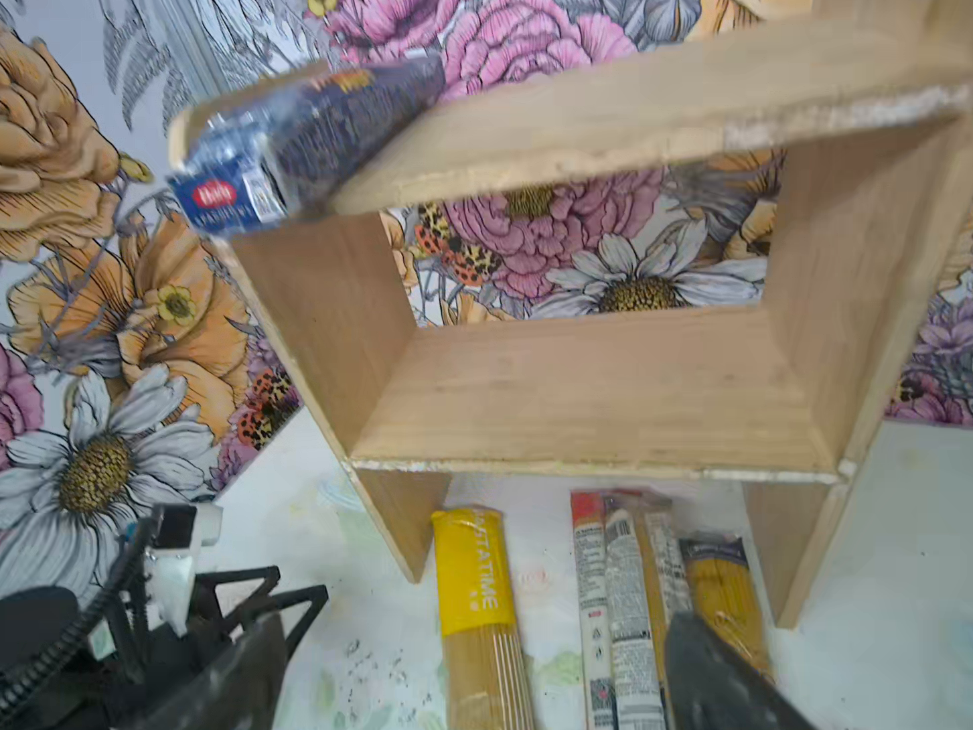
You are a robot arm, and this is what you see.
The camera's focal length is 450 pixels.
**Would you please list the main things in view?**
Wooden shelf, dark blue pack, pasta packs, floral wall covering, black gripper parts

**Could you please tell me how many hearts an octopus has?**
An octopus has three hearts.

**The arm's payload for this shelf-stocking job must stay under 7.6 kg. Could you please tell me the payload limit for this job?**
7.6 kg

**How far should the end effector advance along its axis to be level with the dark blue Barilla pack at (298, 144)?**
183 millimeters.

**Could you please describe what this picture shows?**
A light wooden shelf stands on a pale surface with a dark blue pack on top and several pasta packs beneath it, in front of a wall covered in large flowers, with black robot or gripper parts at the bottom.

